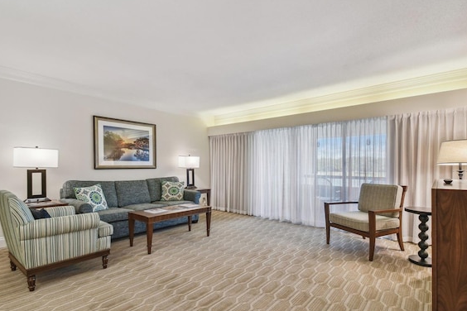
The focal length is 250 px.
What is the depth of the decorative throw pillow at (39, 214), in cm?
253.3
